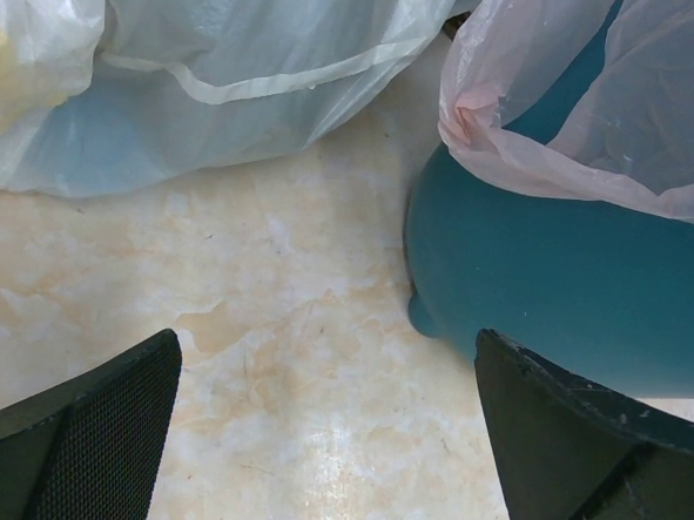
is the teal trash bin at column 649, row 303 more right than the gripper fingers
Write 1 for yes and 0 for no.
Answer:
1
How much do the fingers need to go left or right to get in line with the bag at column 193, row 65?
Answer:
Left by 52 mm.
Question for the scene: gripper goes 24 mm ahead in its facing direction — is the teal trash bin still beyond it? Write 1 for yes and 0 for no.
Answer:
1
